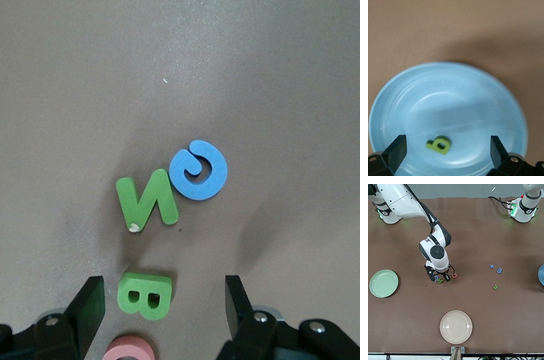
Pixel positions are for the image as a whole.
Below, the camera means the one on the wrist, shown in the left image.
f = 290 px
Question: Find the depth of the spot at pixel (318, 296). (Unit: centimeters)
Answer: 17.6 centimeters.

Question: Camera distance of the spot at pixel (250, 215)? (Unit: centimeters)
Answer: 17.0 centimeters.

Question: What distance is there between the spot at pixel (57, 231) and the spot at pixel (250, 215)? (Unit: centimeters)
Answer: 11.6 centimeters.

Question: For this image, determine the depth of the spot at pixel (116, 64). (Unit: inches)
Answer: 6.3 inches.

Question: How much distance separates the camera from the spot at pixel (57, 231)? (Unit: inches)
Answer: 6.8 inches.

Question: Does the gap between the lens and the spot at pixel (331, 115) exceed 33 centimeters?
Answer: No.

